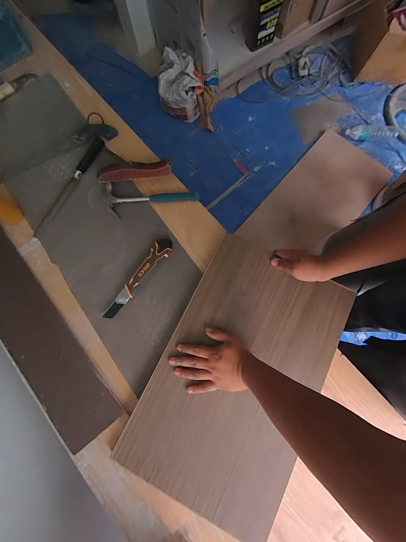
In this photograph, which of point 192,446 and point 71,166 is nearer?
point 192,446

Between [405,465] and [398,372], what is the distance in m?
0.374

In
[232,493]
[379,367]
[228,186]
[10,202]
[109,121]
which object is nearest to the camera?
[232,493]

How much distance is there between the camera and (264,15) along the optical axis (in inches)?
46.00

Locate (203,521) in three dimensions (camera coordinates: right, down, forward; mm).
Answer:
(1, 497, 430)

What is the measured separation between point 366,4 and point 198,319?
2107 mm

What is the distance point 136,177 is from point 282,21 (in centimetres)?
150.5

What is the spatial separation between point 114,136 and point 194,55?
926 millimetres

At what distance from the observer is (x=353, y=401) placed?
1.580 feet

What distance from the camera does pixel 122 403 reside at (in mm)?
483

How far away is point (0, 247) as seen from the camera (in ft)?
1.825

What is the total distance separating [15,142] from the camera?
0.622 meters

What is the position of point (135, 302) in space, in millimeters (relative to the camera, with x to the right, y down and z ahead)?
(-162, 75, 523)

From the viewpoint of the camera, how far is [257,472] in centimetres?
44.8

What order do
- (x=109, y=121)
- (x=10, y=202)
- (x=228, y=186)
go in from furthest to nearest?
(x=228, y=186)
(x=109, y=121)
(x=10, y=202)

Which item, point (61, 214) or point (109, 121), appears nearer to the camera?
point (61, 214)

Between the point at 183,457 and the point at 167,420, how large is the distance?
7.5 centimetres

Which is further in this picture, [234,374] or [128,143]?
[128,143]

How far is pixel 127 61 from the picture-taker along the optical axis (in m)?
1.457

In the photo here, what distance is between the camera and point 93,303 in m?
0.534

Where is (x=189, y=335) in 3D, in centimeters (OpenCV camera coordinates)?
(-3.0, 14.6, 48.9)

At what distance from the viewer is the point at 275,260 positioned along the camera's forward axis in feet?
1.704

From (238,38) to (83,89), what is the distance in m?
1.351
